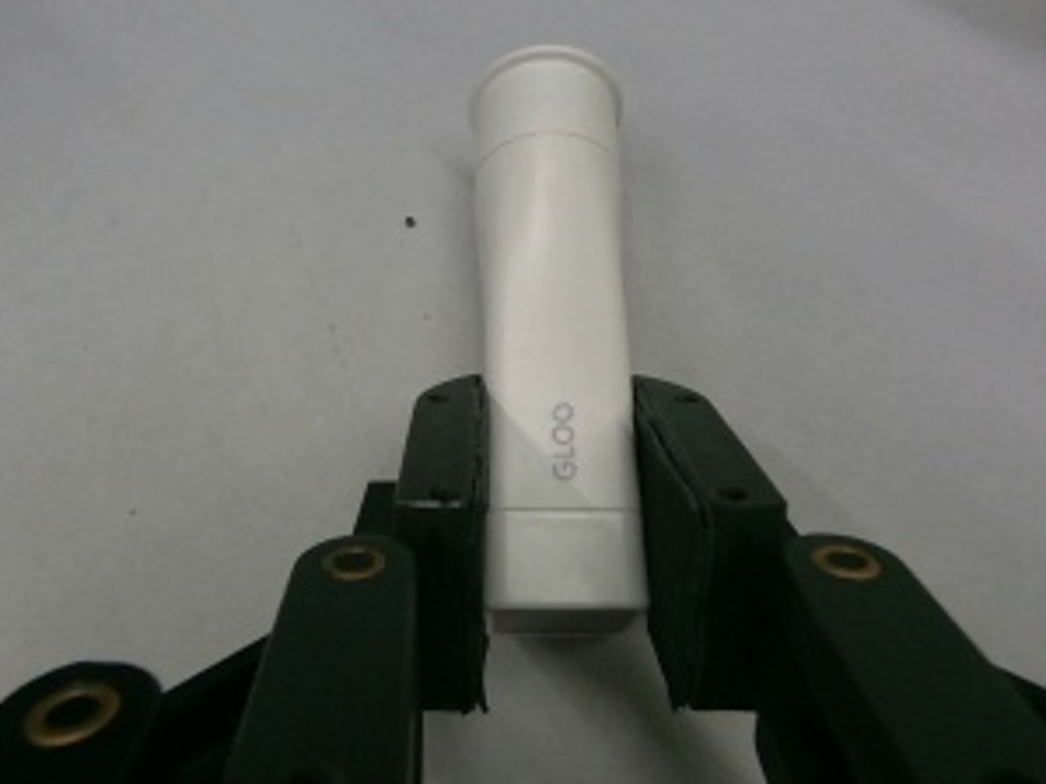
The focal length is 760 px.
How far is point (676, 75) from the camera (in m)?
0.16
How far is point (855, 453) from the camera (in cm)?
11.6
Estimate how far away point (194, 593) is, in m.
0.10
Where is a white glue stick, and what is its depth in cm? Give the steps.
Location: (557, 348)
Opposite edges: (483, 340), (626, 336)
Apparent size = √((626 - 483)² + (340 - 336)²) = 143 px
True size ≈ 1.7 cm
Distance from the camera = focal length × true size / apparent size = 760 × 1.7 / 143 = 9.0 cm
